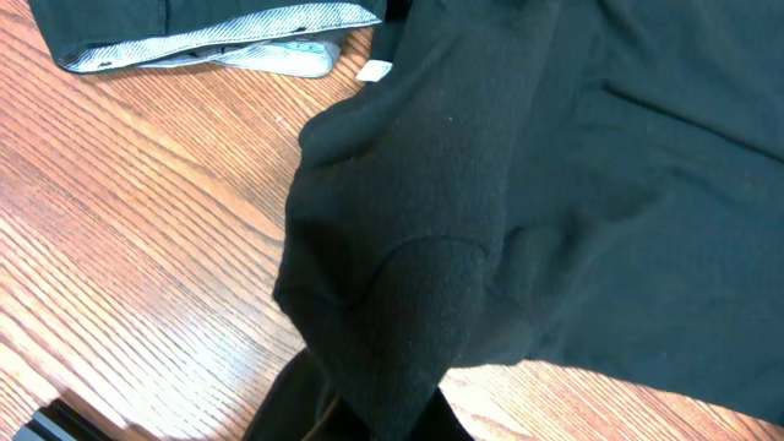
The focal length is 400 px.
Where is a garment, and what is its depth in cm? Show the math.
Position in the image: (273, 36)
Endpoints: (44, 38), (342, 38)
Apparent size = 342 - 44 = 298 px
Actual size ~ 19.7 cm
Distance = focal length * actual size / apparent size = 400 * 19.7 / 298 = 26.4 cm
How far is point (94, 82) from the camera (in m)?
0.309
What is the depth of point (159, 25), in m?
0.258
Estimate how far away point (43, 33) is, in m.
0.261
